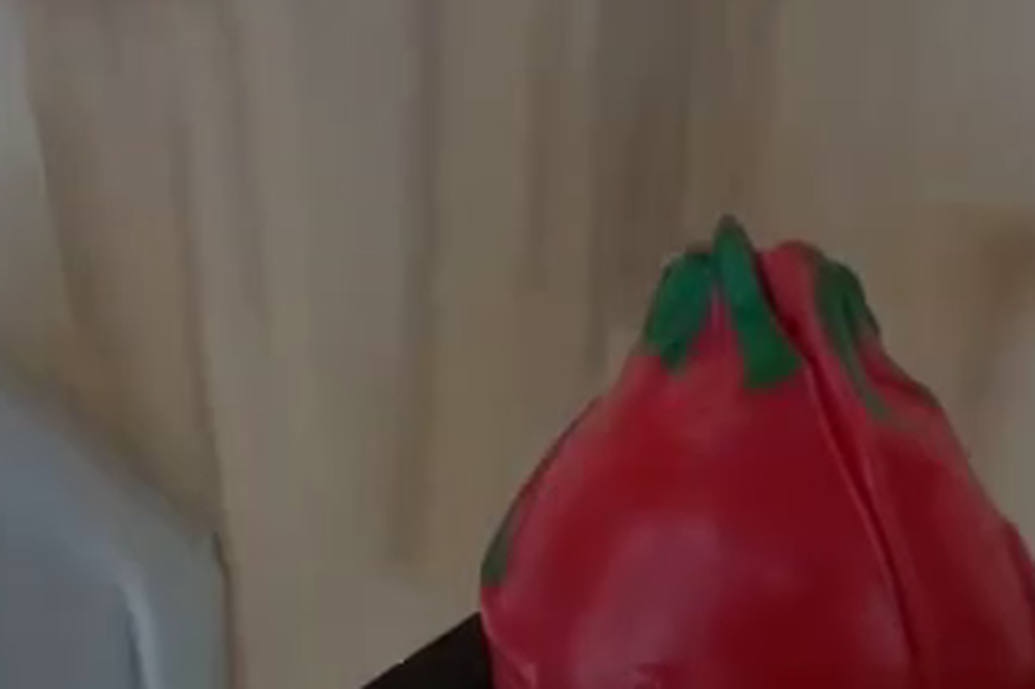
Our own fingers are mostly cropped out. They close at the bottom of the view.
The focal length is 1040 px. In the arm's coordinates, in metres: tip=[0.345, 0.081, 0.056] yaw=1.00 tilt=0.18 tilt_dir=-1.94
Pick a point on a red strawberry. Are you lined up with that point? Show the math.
Red strawberry: pixel (777, 648)
Spot straight below the gripper: (763, 660)
Error right in the image: about 0.003 m
Error up in the image: about 0.021 m
Image right, in the arm's axes = (cos(yaw), sin(yaw)) = (cos(1.00), sin(1.00)) = (0.540, 0.841)
Image up, in the arm's axes = (-sin(yaw), cos(yaw)) = (-0.841, 0.540)
Move = error right * image right + error up * image up = 0.003 * (0.540, 0.841) + 0.021 * (-0.841, 0.540) = (-0.016, 0.014) m
Goal = tip + move = (0.345, 0.081) + (-0.016, 0.014) = (0.329, 0.095) m
Distance to move = sqrt((-0.016)^2 + 0.014^2) = 0.021 m
Lined up (within 0.02 m)? 0.021 >= 0.02, so no
